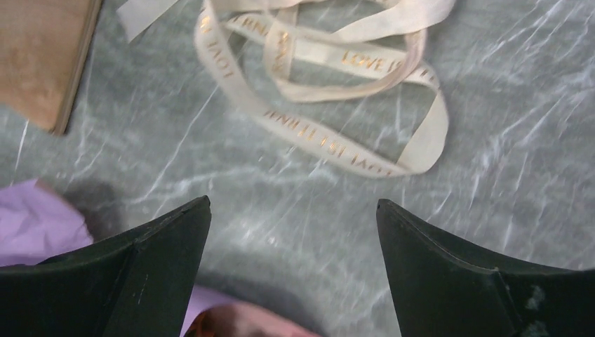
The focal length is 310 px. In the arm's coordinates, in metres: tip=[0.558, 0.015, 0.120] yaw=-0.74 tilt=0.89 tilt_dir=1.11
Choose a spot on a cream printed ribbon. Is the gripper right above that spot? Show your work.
Cream printed ribbon: pixel (339, 50)
Spot straight below the gripper: (337, 186)
Error right in the image ≈ 0.003 m
Error up in the image ≈ 0.108 m
Image right, in the arm's axes = (cos(yaw), sin(yaw)) = (cos(-0.74), sin(-0.74)) = (0.738, -0.674)
Image up, in the arm's axes = (-sin(yaw), cos(yaw)) = (0.674, 0.738)
Move = error right * image right + error up * image up = 0.003 * (0.738, -0.674) + 0.108 * (0.674, 0.738) = (0.075, 0.078) m
Goal = tip + move = (0.558, 0.015) + (0.075, 0.078) = (0.633, 0.093) m
Distance to move = sqrt(0.075^2 + 0.078^2) = 0.108 m
Lined up (within 0.02 m)? 0.108 >= 0.02, so no
